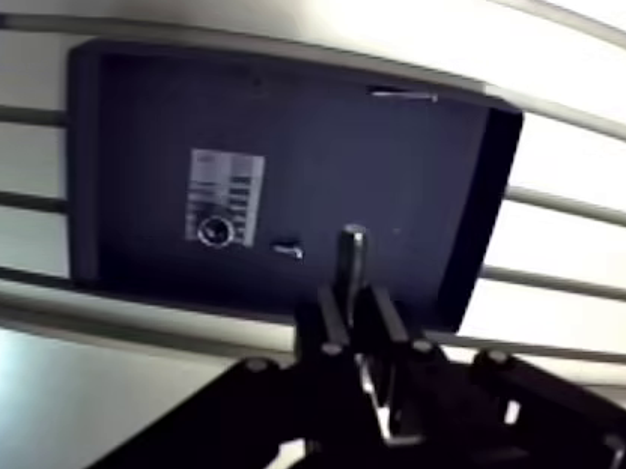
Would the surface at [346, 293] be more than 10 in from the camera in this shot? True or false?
False.
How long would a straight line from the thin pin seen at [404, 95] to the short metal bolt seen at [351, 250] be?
4 in.
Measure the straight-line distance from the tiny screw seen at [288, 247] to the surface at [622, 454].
9 in.
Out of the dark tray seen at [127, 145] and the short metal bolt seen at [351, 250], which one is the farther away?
The dark tray.
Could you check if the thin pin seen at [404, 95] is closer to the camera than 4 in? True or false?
False.
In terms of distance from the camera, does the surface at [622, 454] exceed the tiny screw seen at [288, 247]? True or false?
False.
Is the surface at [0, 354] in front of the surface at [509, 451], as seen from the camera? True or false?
False.
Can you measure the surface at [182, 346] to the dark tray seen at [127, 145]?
5 in.
